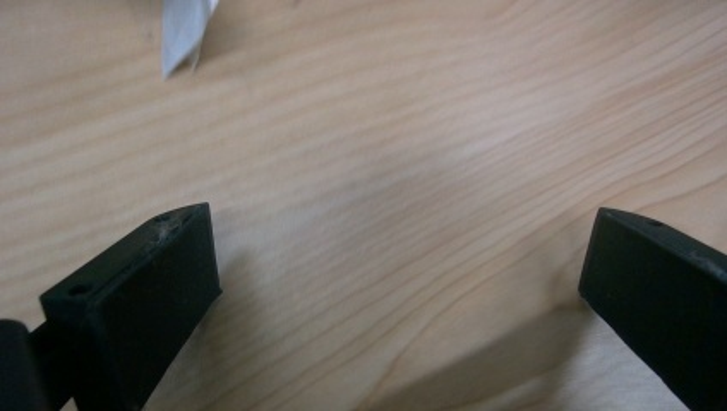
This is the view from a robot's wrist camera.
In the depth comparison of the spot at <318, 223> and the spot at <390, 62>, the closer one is the spot at <318, 223>.
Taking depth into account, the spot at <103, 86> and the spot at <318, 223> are 3.5 inches apart.
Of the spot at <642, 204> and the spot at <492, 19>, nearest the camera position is the spot at <642, 204>.
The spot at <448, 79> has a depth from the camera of 4.9 inches.
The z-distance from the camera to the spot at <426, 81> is 4.9 inches.
